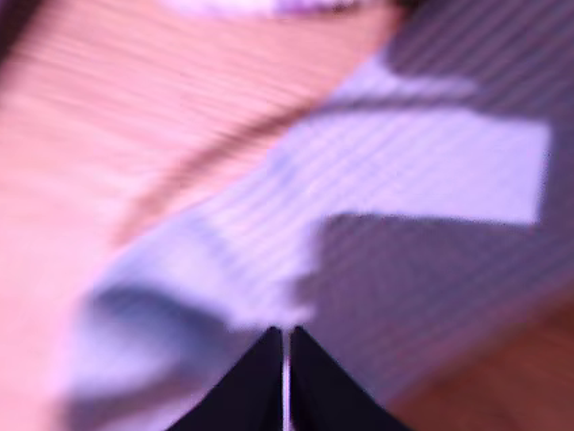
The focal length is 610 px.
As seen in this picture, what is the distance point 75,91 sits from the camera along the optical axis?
15.0cm

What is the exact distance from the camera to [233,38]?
0.14 meters

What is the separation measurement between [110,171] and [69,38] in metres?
0.03

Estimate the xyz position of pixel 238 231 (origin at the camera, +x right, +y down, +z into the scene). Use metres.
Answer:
(-0.012, 0.004, 0.151)

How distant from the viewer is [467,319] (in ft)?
0.49

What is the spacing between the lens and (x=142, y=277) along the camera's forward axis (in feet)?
0.51

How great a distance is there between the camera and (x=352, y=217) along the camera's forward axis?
14.7cm

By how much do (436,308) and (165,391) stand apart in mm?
73

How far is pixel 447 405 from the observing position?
15.2 cm

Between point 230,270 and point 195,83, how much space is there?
4.6 centimetres

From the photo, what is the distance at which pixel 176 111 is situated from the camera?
5.83 inches

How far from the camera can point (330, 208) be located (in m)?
0.15

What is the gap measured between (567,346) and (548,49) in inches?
2.70

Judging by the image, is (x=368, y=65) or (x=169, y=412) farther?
(x=169, y=412)

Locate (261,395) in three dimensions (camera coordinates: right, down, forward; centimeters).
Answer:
(-0.4, 2.9, 9.9)

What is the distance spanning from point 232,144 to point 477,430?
0.09 metres

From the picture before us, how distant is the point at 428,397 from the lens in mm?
152

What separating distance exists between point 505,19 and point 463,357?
0.08 m

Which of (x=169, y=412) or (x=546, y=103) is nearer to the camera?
(x=546, y=103)

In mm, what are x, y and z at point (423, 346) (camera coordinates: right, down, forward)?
(33, 32, 150)
